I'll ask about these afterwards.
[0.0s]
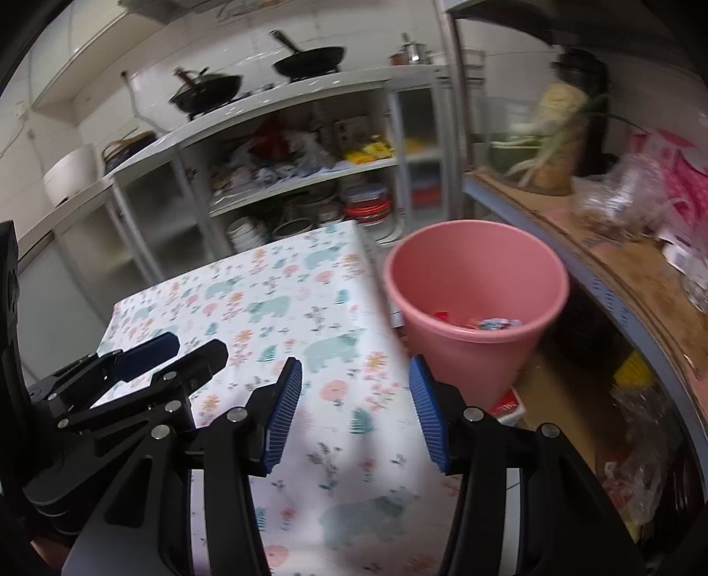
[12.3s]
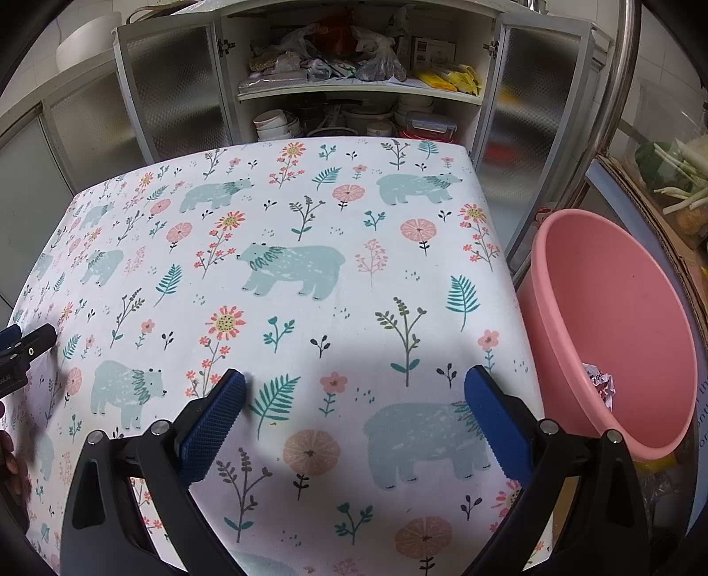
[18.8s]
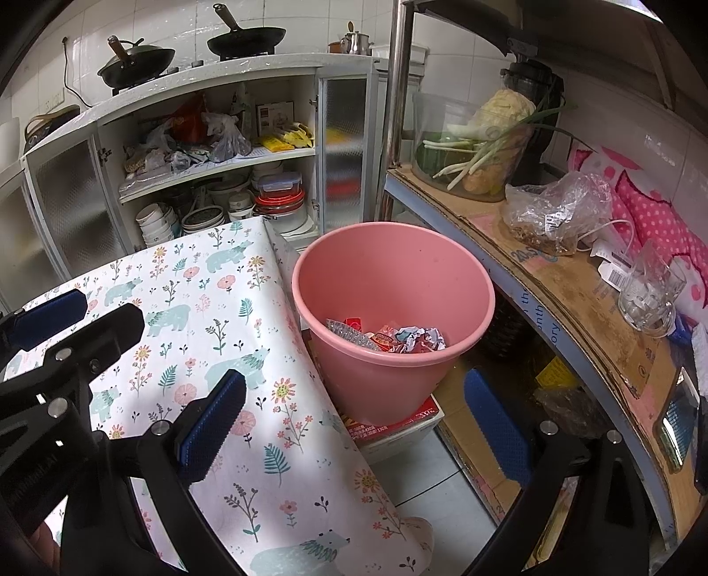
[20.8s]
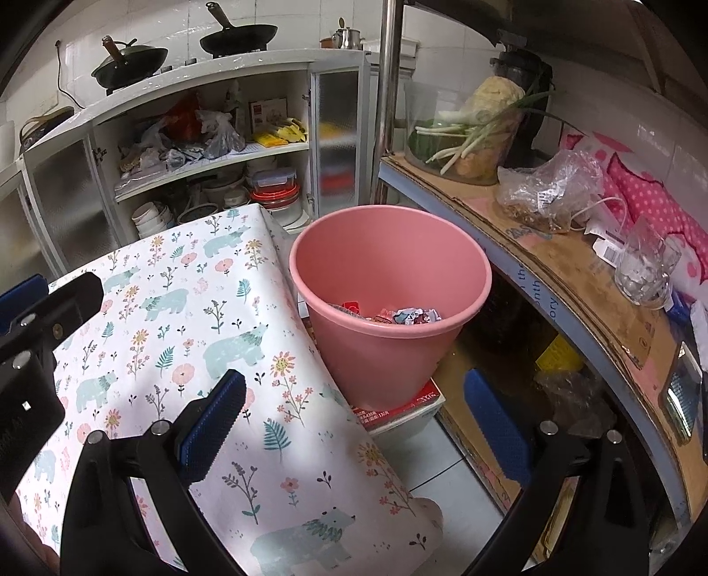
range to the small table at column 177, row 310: 9.5 inches.
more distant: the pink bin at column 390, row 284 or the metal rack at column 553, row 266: The pink bin.
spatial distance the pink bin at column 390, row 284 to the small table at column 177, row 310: 11.9 inches.
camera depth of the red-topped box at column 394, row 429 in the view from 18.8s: 15.9 inches.
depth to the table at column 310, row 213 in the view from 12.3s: 7.1 inches.
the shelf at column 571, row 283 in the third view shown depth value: 10.0 inches.
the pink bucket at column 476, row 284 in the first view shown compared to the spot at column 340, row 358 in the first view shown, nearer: The spot at column 340, row 358 in the first view shown.
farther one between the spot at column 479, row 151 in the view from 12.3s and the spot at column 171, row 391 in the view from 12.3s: The spot at column 479, row 151 in the view from 12.3s.
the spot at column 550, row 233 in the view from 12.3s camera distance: 6.4 inches.
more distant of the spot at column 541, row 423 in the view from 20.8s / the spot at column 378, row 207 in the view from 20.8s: The spot at column 378, row 207 in the view from 20.8s.
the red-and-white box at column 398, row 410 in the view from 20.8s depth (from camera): 16.0 inches.
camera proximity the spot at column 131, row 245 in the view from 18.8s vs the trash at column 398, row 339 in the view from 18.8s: The trash at column 398, row 339 in the view from 18.8s.
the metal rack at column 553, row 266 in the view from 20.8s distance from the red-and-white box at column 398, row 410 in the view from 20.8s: 12.2 inches.
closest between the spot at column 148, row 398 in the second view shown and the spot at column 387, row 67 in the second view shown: The spot at column 148, row 398 in the second view shown.
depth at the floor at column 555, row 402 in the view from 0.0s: 18.1 inches.
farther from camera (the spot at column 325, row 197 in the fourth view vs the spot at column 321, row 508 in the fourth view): The spot at column 325, row 197 in the fourth view.
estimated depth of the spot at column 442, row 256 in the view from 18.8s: 14.3 inches.
